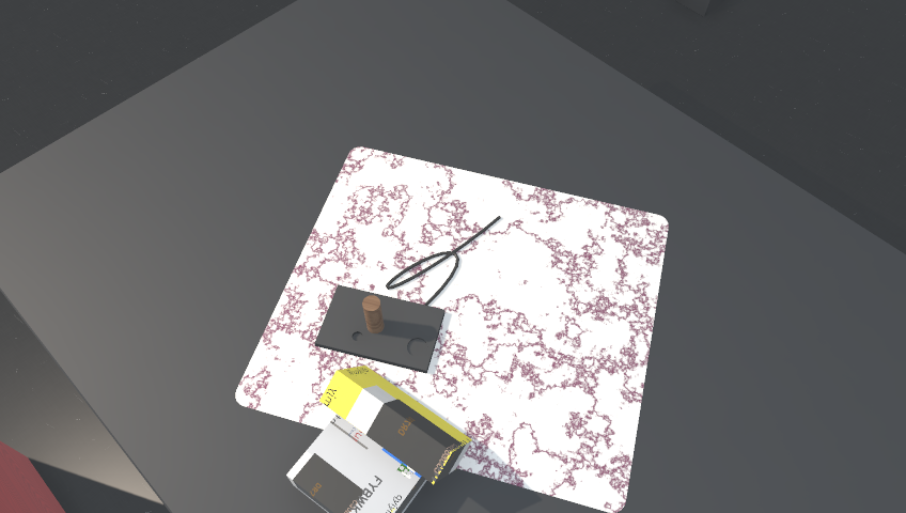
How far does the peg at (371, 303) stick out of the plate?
approx. 2.3 inches
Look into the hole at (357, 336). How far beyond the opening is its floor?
approx. 0.2 inches
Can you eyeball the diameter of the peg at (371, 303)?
approx. 0.8 inches
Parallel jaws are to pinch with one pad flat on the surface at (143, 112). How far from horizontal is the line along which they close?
approx. 90 deg
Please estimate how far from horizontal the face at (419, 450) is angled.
approx. 33 deg
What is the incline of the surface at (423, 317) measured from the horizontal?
approx. 0 deg
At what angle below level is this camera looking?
approx. 58 deg
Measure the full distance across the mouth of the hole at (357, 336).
approx. 0.5 inches
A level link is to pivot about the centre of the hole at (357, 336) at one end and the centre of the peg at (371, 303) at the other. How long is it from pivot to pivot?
approx. 1.0 inches
